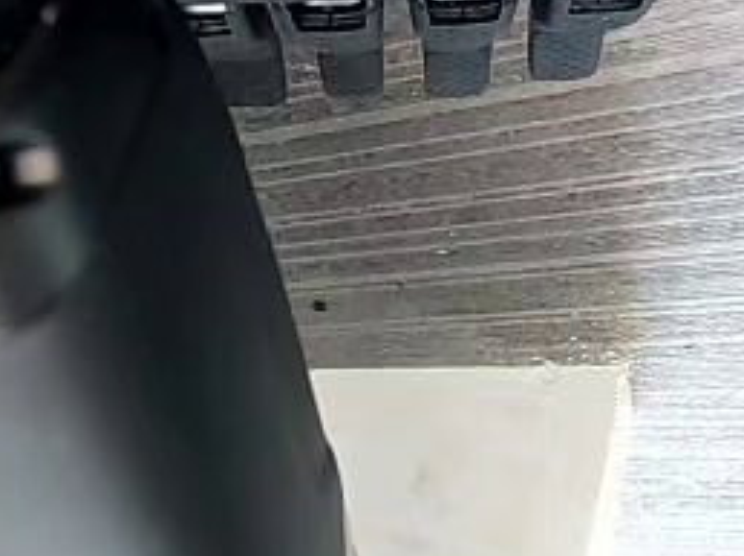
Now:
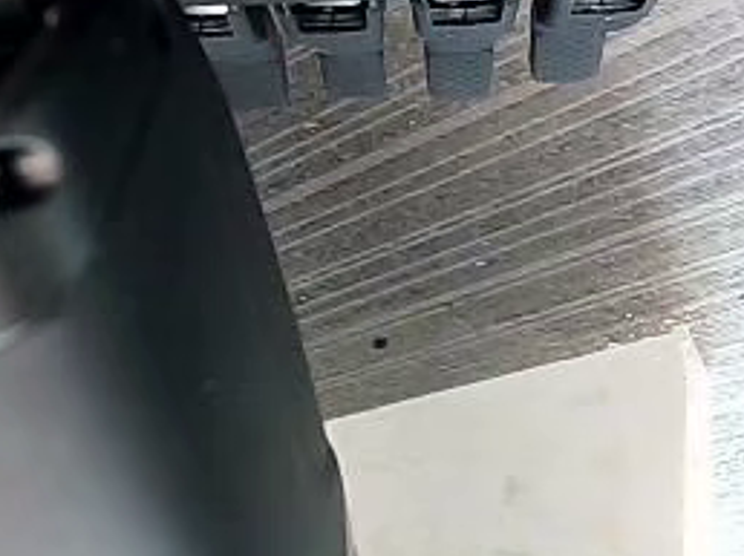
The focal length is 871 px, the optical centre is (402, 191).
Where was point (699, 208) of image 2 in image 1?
[671, 250]
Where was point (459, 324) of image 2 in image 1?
[405, 306]
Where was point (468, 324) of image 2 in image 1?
[414, 308]
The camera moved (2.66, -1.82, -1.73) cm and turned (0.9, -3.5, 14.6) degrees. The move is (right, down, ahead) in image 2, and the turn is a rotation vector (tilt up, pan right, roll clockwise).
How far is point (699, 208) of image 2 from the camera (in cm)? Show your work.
Same point in image 1: (671, 250)
Lens distortion: small
With the camera's turn undone = (671, 250) rotated by (-0.9, 3.5, -14.6) degrees = (738, 187)
Disparity in x = 738 - 699 = 39 px
Pixels from centre = 738 - 402 = 336 px
Depth = (focal length * move right - pixels from centre * move ahead) / disparity = (871 * 2.66 - 336 * (-1.73)) / 39 = (2316.86 - (-581.28)) / 39 = 2898.14 / 39 = 74.3 cm
